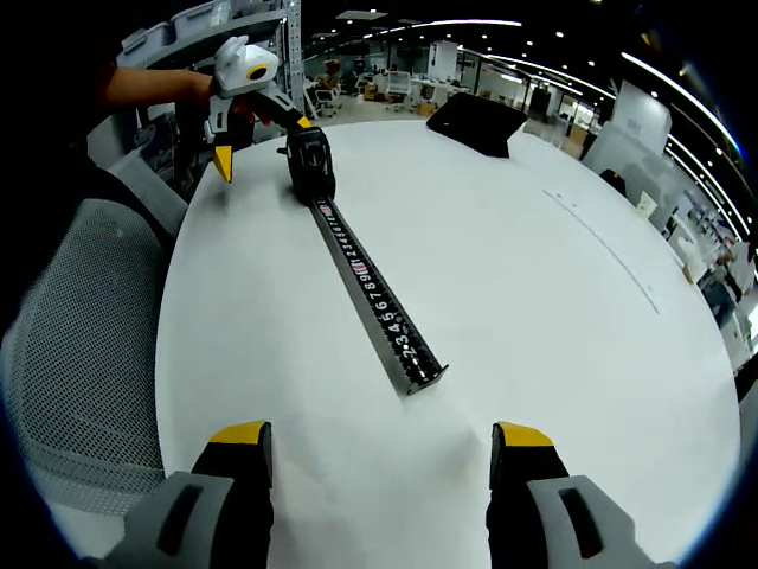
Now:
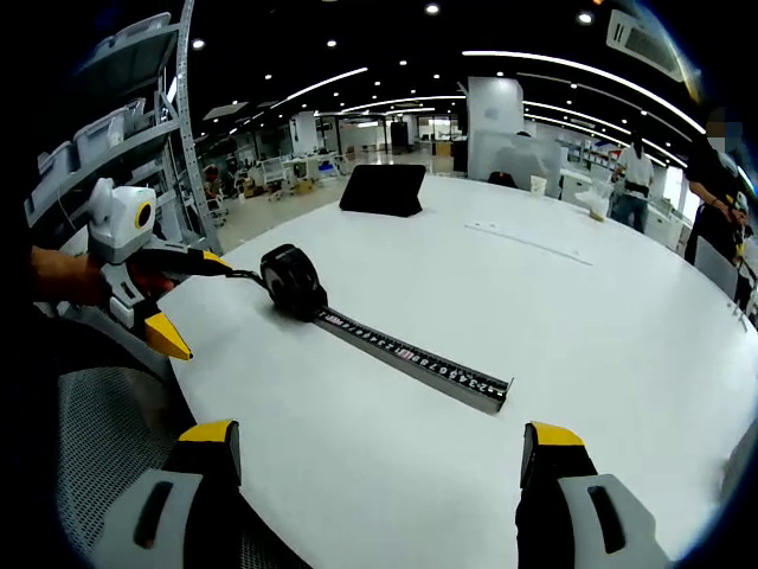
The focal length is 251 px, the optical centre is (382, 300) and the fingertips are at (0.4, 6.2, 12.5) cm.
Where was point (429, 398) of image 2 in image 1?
[349, 325]
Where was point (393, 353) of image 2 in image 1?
[349, 262]
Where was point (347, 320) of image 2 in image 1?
[337, 215]
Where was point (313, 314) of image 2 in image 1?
[312, 199]
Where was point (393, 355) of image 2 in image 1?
[348, 263]
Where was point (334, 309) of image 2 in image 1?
[335, 203]
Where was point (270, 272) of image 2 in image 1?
[288, 144]
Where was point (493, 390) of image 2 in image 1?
[419, 364]
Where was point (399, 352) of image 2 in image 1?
[355, 264]
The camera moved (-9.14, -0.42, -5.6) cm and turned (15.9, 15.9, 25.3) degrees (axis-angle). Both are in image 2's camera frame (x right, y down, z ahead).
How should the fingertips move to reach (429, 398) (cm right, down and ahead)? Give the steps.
Same point in image 1: (349, 325)
Lens distortion: small
With the camera's turn undone = (349, 325) rotated by (-15.9, -15.9, -25.3) degrees = (303, 433)
Disparity in x = 303 - 429 = -126 px
Pixels from centre = 303 - 382 = -79 px
Depth = (focal length * move right - pixels from centre * move ahead) / disparity = (251 * (-9.14) - (-79) * (-5.6)) / (-126) = (-2294.14 - 442.4) / (-126) = -2736.54 / (-126) = 21.7 cm
Right of the camera ≈ 4.3 cm
Down from the camera ≈ 9.1 cm
From the fingertips = (right, down, depth) - fingertips = (4.3, 9.1, 21.7) - (0.4, 6.2, 12.5) = (3.9, 2.9, 9.2) cm
If I closed now, would that point be between the fingertips? no
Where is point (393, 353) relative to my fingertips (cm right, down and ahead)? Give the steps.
Same point in image 1: (349, 262)
Lens distortion: small
With the camera's turn undone = (349, 262) rotated by (-15.9, -15.9, -25.3) degrees = (276, 366)
Disparity in x = 276 - 393 = -117 px
Pixels from centre = 276 - 382 = -106 px
Depth = (focal length * move right - pixels from centre * move ahead) / disparity = (251 * (-9.14) - (-106) * (-5.6)) / (-117) = (-2294.14 - 593.6) / (-117) = -2887.74 / (-117) = 24.7 cm
Right of the camera = (x - centre x) * depth / focal length = (393 - 382) * 24.7 / 251 = 1.1 cm
Down from the camera = (y - centre y) * depth / focal length = (353 - 300) * 24.7 / 251 = 5.2 cm
From the fingertips = (right, down, depth) - fingertips = (1.1, 5.2, 24.7) - (0.4, 6.2, 12.5) = (0.7, -1.0, 12.2) cm
If I closed now, would that point be between the fingertips? no
